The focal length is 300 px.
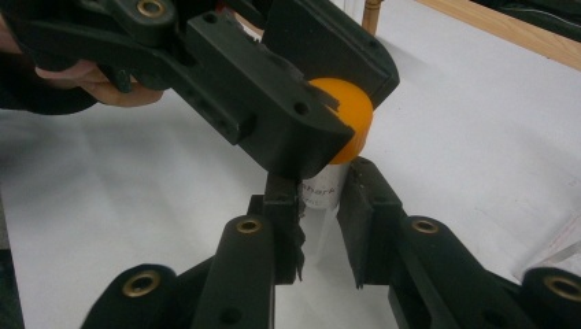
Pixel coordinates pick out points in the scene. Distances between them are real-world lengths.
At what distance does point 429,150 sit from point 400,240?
20.4 centimetres

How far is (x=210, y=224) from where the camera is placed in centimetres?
21.7

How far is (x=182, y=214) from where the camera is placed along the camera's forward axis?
0.222m

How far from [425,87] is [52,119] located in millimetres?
369

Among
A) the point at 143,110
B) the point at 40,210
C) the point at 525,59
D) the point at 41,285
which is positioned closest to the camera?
the point at 41,285

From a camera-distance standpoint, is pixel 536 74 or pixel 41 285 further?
pixel 536 74

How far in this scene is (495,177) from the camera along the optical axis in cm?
23.1

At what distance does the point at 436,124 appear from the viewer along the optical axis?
26.7cm

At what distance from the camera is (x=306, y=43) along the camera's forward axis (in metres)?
0.086

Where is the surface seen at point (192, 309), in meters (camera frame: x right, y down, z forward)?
(-0.020, 0.030, 0.062)

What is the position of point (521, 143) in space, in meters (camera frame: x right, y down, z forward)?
(0.196, -0.018, 0.250)

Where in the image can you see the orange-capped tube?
(326, 180)

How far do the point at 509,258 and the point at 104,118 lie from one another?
1.156 ft

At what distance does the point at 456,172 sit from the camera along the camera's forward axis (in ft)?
0.773

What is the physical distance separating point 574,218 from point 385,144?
13.9 cm

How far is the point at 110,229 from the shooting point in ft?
0.710

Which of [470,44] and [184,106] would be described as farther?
[470,44]

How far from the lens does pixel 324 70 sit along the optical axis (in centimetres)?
8.7
